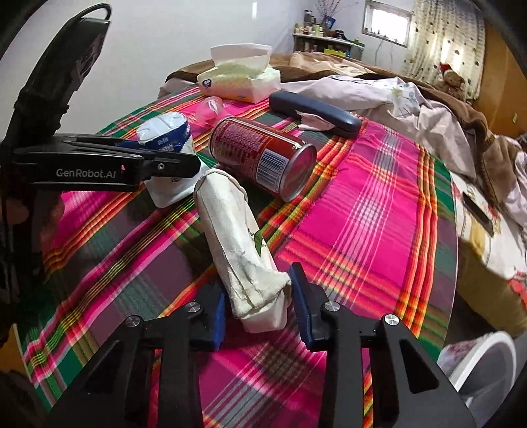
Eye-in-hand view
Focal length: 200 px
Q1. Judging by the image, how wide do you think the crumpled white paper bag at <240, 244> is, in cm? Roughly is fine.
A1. 3 cm

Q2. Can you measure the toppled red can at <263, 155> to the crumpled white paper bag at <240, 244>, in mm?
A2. 73 mm

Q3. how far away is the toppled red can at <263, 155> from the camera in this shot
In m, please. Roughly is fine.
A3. 0.14 m

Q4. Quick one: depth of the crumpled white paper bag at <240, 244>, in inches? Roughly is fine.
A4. 4 in

